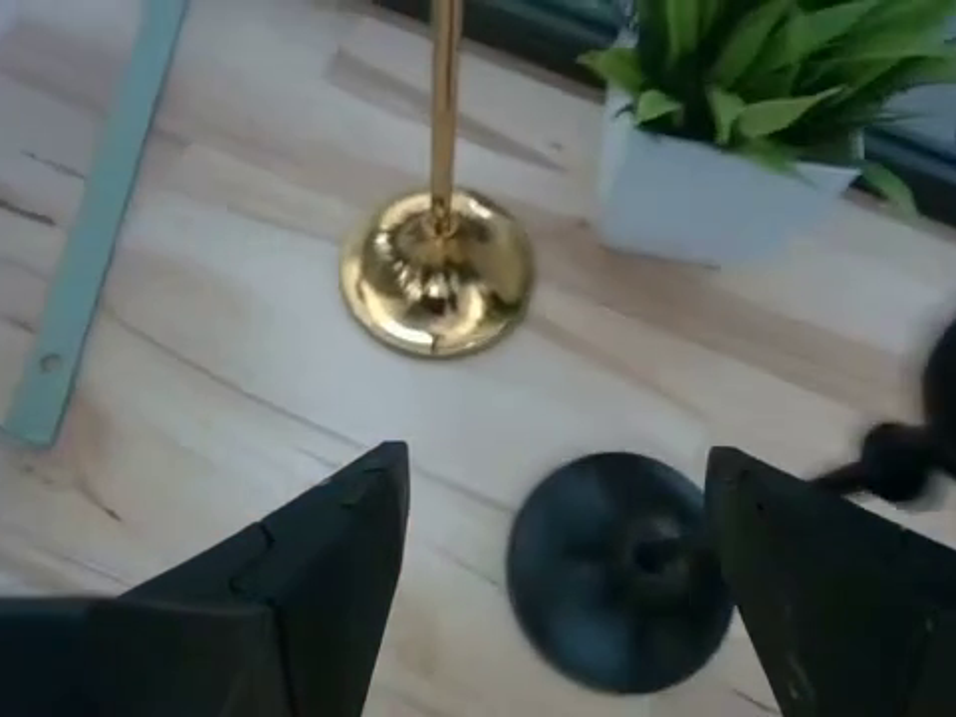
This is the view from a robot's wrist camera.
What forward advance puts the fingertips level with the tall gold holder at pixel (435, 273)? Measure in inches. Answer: In the gripper's forward direction, the gap from the tips to the tall gold holder at pixel (435, 273) measures 4.5 inches.
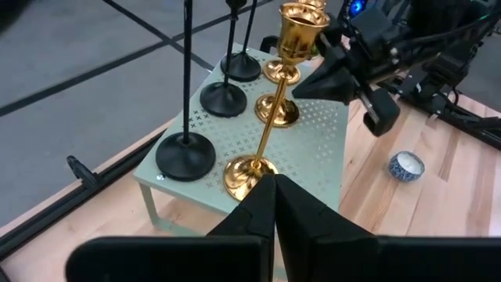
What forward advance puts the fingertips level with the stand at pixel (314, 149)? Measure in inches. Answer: In the gripper's forward direction, the gap from the tips to the stand at pixel (314, 149) measures 8.9 inches.
